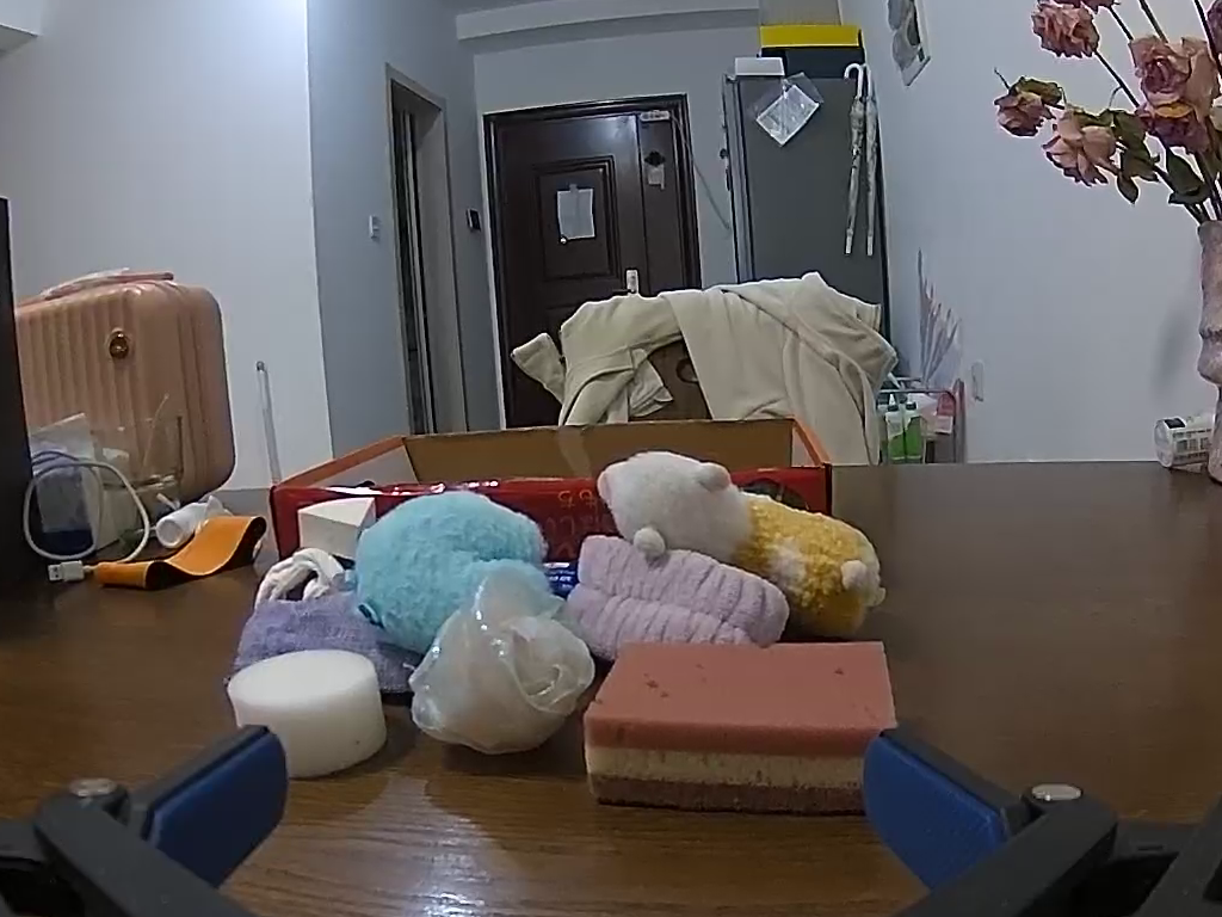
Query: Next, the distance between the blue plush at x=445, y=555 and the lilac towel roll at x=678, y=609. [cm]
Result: 9.9
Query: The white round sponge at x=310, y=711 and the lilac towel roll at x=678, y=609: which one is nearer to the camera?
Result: white round sponge
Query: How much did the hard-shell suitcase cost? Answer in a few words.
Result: Can't tell from the photo.
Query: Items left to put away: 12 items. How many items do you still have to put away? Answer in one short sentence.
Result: I still have 12 items to put away.
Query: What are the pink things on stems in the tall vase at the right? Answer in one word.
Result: Flowers
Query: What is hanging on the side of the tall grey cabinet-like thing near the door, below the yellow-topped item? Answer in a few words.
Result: Umbrellas and a plastic sleeve.
